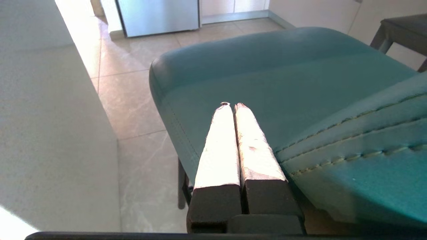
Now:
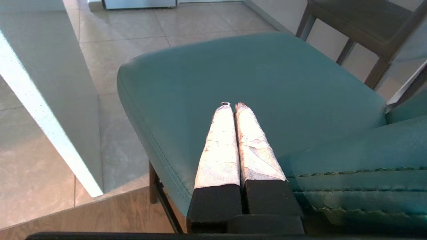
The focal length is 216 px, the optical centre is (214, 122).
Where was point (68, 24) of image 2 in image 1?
[80, 71]
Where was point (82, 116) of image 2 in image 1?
[95, 188]
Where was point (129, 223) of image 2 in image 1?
out of view
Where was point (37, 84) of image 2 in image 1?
[9, 209]
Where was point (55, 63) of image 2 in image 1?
[54, 141]
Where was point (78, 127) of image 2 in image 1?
[88, 212]
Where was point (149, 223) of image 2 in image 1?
out of view
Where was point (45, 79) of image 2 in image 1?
[32, 182]
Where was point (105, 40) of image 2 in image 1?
[126, 71]
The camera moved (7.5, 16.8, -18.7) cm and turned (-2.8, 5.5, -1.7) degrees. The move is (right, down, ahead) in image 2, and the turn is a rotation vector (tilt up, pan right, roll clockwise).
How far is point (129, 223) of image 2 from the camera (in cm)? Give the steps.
In image 1: out of view, so can't triangulate
Depth by eye: about 76.6 cm
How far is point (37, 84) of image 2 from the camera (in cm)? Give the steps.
In image 1: (9, 209)
Lens distortion: too large to triangulate
Depth by eye: about 43.8 cm
